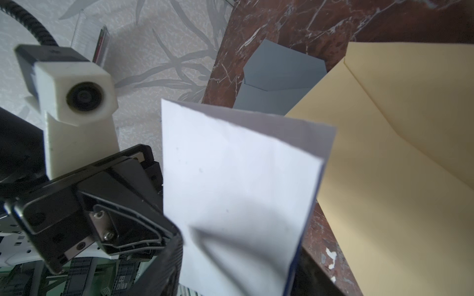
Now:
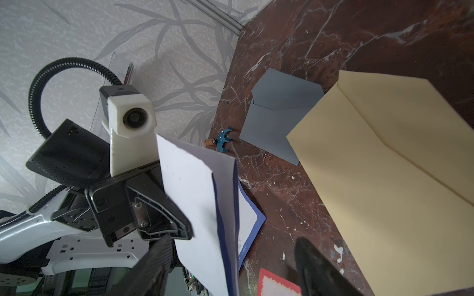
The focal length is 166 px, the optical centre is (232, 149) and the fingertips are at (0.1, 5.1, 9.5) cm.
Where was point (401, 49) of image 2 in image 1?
[430, 15]
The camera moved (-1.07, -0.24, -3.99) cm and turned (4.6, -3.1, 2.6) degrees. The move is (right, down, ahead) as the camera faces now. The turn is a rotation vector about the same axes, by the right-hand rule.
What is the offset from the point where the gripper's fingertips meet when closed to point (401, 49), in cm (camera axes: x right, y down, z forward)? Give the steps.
In image 1: (430, 15)
Lens distortion: small
Corrected for the turn = (430, 15) rotated by (-4.6, 3.1, -2.6) degrees = (433, 19)
Disparity in x = 433 - 401 = 32 px
Pixels from centre = 433 - 232 = 201 px
Depth = (focal length * move right - pixels from centre * move ahead) / disparity = (166 * (-1.07) - 201 * (-3.99)) / 32 = (-177.62 - (-801.99)) / 32 = 624.37 / 32 = 19.5 cm
Right of the camera ~ 19.9 cm
Down from the camera ~ -11.0 cm
Offset = (right, down, depth) - fingertips = (19.9, -11.0, 19.5) - (0.1, 5.1, 9.5) = (19.8, -16.1, 10.0) cm
Is that point where the fingertips would close? no
